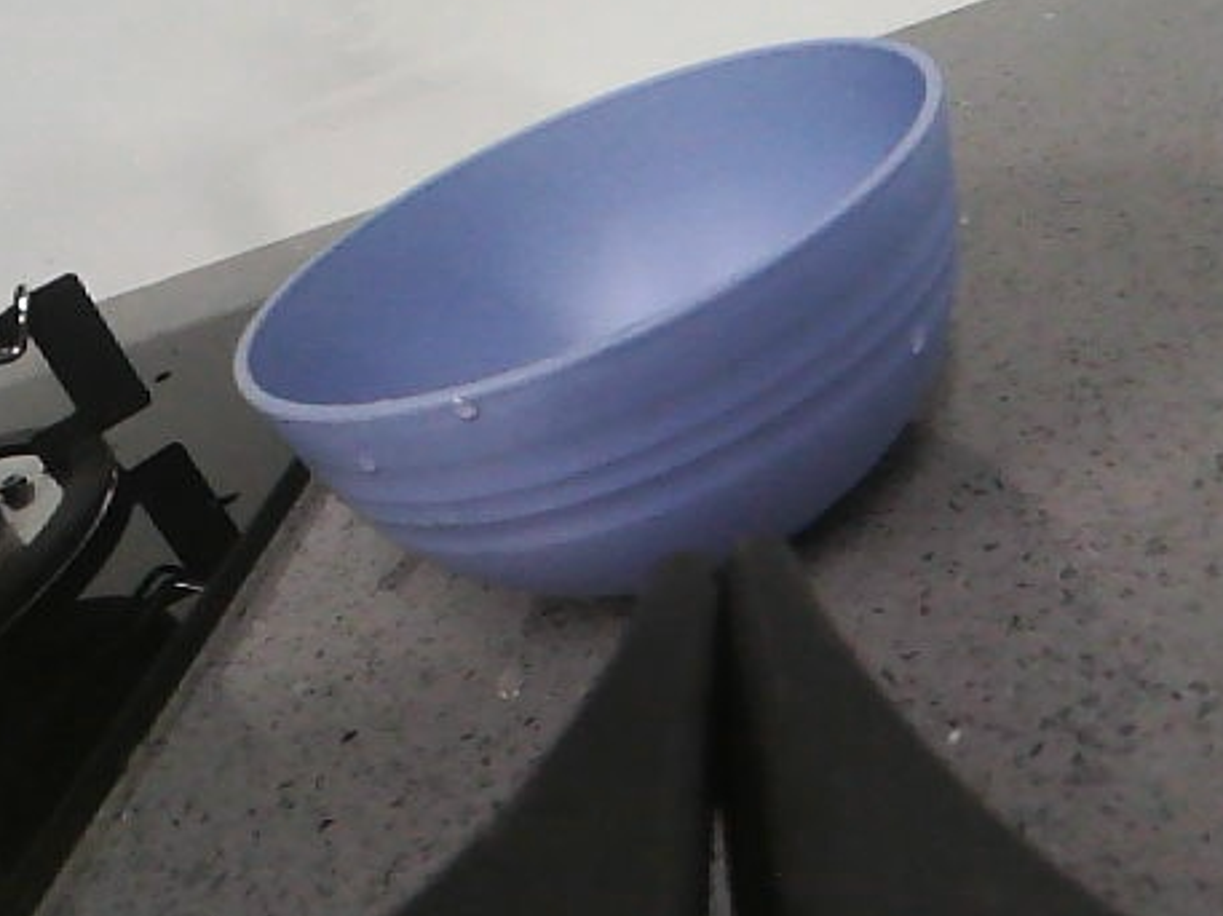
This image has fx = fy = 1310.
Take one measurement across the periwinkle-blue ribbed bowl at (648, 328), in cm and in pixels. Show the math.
Physical size ~ 12.2 cm
Edge pixels: (298, 454), (954, 224)
Size in the image = sqrt((954 - 298)**2 + (454 - 224)**2) = 695 px
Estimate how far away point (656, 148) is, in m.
0.34
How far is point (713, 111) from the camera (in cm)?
32.6
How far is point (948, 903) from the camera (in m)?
0.06
